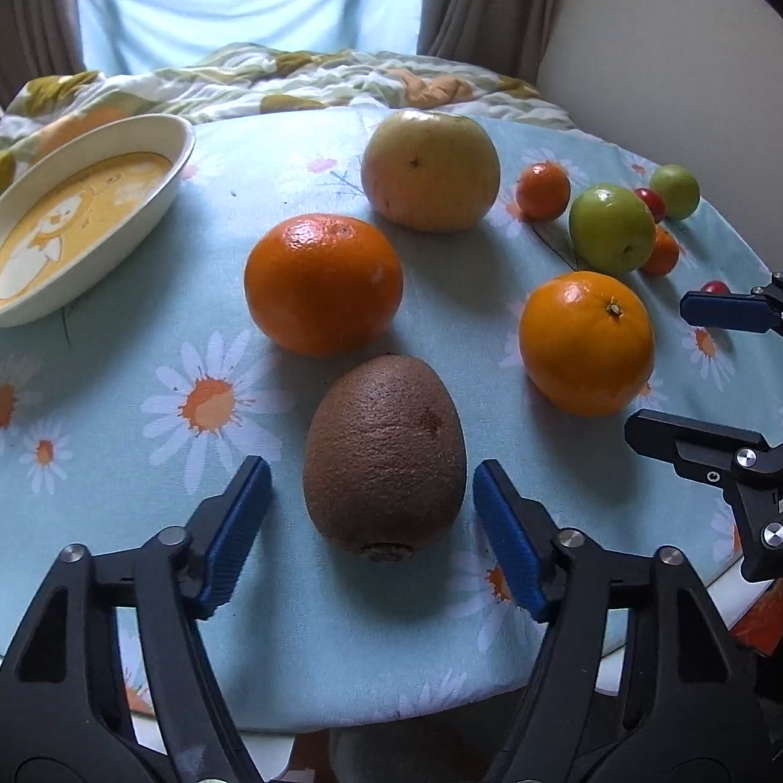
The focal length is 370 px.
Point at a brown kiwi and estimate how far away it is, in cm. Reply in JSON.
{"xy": [384, 471], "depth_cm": 8.9}
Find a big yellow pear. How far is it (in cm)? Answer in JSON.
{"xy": [431, 168], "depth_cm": 14.8}
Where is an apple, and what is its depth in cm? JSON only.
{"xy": [612, 228], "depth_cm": 15.8}
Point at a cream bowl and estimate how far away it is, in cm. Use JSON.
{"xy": [166, 135], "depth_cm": 19.6}
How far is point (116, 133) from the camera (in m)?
0.199
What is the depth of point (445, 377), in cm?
14.7
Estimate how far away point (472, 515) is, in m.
0.120
